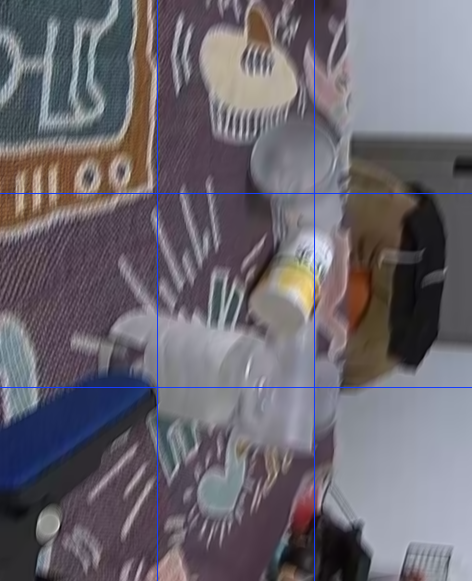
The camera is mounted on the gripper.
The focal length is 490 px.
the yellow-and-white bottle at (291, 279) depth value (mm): 502
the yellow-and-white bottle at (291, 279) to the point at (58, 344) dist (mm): 277
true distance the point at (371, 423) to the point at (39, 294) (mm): 1513
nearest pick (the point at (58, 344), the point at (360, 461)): point at (58, 344)
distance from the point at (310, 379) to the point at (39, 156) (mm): 379
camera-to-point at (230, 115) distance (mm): 427
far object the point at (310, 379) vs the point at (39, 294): point at (310, 379)
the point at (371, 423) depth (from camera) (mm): 1591
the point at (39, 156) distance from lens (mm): 245
